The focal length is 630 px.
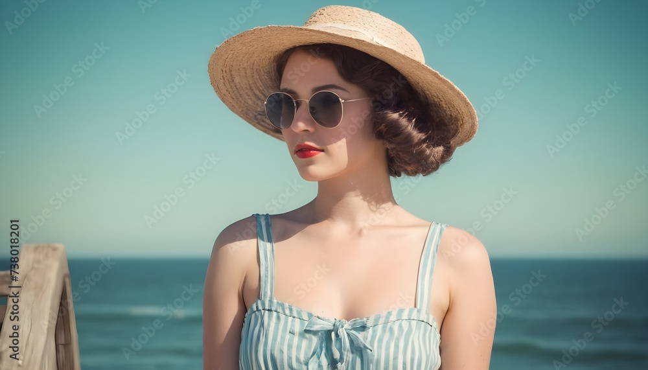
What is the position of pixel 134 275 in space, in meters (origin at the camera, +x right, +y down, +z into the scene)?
(-13.25, 6.29, 43.84)

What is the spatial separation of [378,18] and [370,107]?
390 millimetres

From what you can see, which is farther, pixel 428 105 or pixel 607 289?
pixel 607 289

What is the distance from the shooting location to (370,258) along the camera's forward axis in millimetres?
2555

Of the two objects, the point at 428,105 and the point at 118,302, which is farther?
the point at 118,302

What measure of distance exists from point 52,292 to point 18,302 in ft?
0.50

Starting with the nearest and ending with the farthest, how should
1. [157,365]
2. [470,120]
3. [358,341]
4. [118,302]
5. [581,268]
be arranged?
[358,341], [470,120], [157,365], [118,302], [581,268]

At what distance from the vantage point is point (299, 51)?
2639 mm

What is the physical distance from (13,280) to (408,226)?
1.63 metres

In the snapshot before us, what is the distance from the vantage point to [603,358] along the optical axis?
1711 centimetres

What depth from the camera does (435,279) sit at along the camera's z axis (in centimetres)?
250

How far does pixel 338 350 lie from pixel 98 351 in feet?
56.3

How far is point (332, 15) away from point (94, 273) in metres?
50.1

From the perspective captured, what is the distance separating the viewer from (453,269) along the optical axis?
8.24 ft

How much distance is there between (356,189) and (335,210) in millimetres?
132

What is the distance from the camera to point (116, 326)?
21578mm

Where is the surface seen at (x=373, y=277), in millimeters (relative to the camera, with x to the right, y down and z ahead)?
(197, 365, 2490)

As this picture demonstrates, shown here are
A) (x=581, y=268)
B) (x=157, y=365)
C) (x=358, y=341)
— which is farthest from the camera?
(x=581, y=268)

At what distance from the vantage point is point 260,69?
9.81 feet

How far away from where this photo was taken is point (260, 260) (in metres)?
2.56

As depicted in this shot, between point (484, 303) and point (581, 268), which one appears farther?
point (581, 268)

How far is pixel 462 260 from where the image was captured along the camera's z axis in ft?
8.25

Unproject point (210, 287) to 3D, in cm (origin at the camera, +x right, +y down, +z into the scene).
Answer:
(-47, 42, 257)
